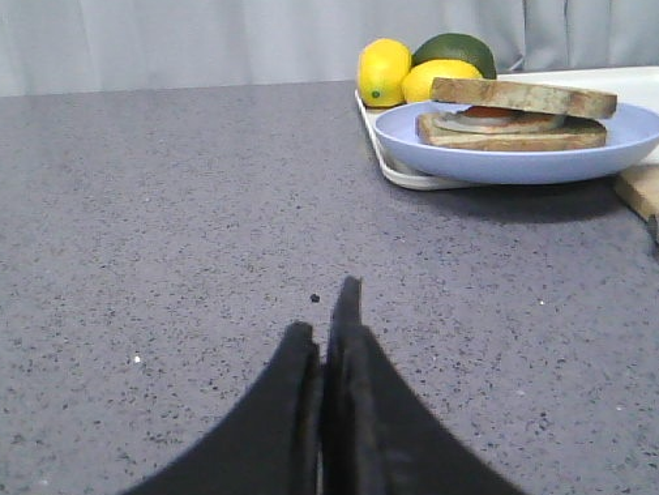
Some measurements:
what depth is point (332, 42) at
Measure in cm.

~77.5 cm

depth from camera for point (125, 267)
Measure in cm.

~42.3 cm

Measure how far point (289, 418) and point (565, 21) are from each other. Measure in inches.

~32.2 in

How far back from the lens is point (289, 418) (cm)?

~8.5 cm

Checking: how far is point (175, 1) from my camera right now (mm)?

~732 mm

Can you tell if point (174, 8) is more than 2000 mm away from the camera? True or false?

false

